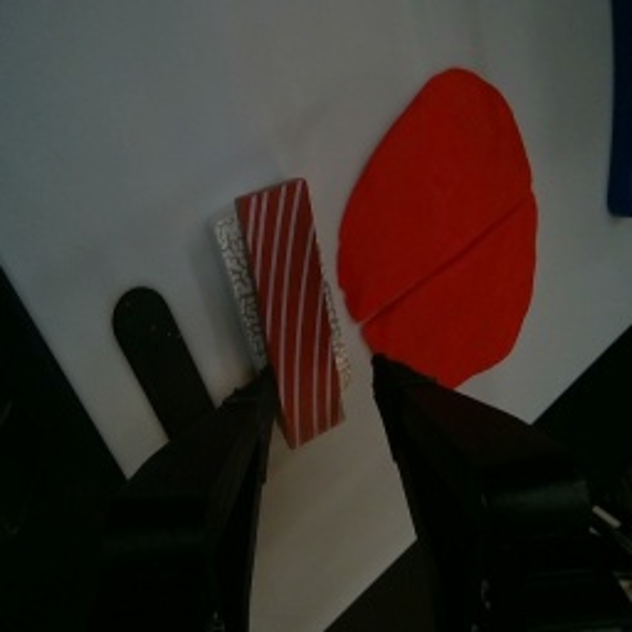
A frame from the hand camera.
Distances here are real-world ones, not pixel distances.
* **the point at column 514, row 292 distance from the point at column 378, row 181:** 108mm
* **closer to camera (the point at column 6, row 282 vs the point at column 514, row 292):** the point at column 6, row 282
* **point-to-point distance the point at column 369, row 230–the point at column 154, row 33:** 109mm
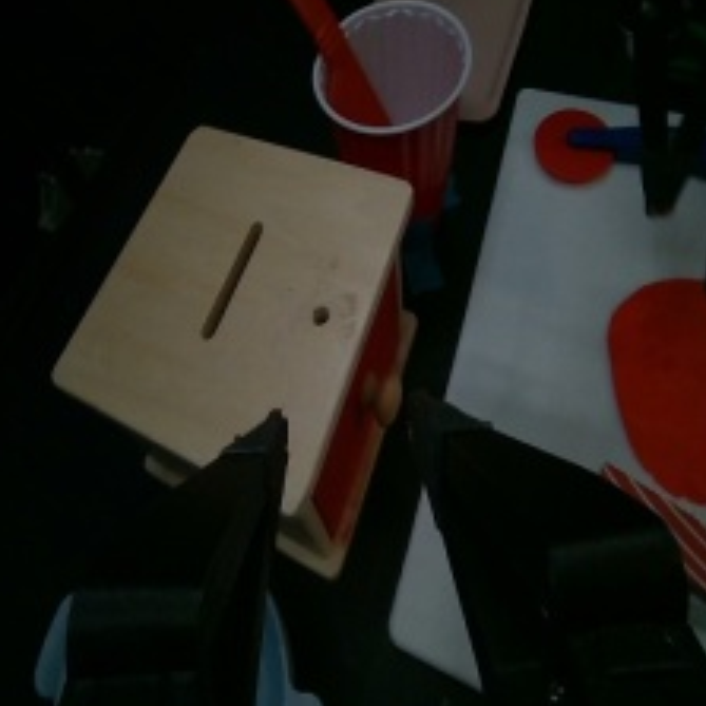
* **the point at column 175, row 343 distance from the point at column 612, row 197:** 331mm
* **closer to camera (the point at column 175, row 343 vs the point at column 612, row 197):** the point at column 175, row 343
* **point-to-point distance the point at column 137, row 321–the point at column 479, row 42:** 379mm
